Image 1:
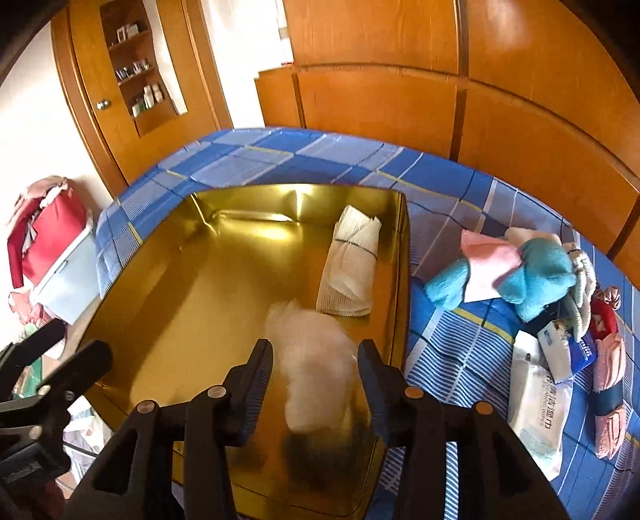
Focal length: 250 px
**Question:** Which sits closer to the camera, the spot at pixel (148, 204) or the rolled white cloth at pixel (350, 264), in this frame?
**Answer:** Weighing the spot at pixel (148, 204) against the rolled white cloth at pixel (350, 264) for camera distance, the nearer is the rolled white cloth at pixel (350, 264).

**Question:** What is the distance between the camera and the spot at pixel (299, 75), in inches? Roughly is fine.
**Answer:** The spot at pixel (299, 75) lies at roughly 17 inches from the camera.

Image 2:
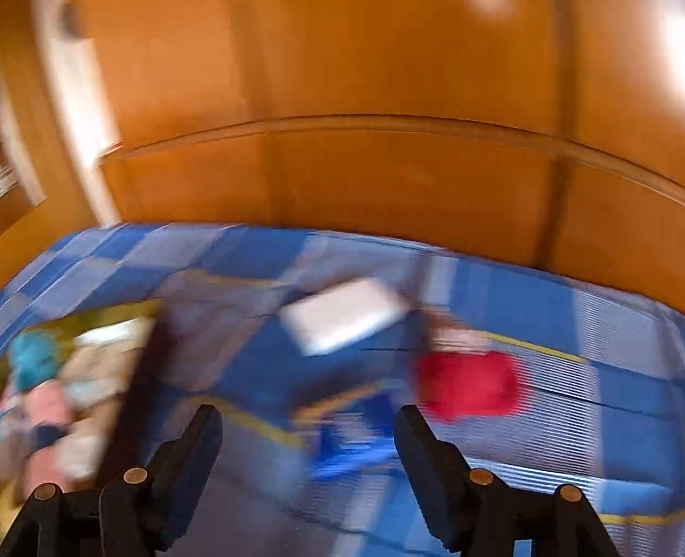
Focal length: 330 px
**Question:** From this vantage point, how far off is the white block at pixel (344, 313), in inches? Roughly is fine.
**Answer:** Along the camera's viewing axis, the white block at pixel (344, 313) is 12 inches out.

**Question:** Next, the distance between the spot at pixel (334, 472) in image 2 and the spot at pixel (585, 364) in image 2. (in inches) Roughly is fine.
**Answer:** Taking depth into account, the spot at pixel (334, 472) in image 2 and the spot at pixel (585, 364) in image 2 are 10 inches apart.

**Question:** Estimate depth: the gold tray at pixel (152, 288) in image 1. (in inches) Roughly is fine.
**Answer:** The camera sees the gold tray at pixel (152, 288) in image 1 at a depth of 10 inches.

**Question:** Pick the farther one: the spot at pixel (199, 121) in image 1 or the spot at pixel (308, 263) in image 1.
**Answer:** Of the spot at pixel (199, 121) in image 1 and the spot at pixel (308, 263) in image 1, the one with the larger depth is the spot at pixel (199, 121) in image 1.

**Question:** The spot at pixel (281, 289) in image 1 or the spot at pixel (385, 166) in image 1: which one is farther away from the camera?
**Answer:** Comparing the spot at pixel (385, 166) in image 1 and the spot at pixel (281, 289) in image 1, the more distant object is the spot at pixel (385, 166) in image 1.

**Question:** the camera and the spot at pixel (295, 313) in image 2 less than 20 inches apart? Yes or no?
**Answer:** Yes

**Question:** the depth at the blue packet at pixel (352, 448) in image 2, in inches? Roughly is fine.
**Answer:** The range from the camera to the blue packet at pixel (352, 448) in image 2 is 7 inches.

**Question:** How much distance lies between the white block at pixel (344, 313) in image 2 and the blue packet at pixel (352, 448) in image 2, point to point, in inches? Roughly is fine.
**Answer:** The segment joining the white block at pixel (344, 313) in image 2 and the blue packet at pixel (352, 448) in image 2 has a length of 5 inches.

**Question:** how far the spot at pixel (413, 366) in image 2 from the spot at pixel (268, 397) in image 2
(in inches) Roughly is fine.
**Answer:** The spot at pixel (268, 397) in image 2 lies at a distance from the spot at pixel (413, 366) in image 2 of about 5 inches.

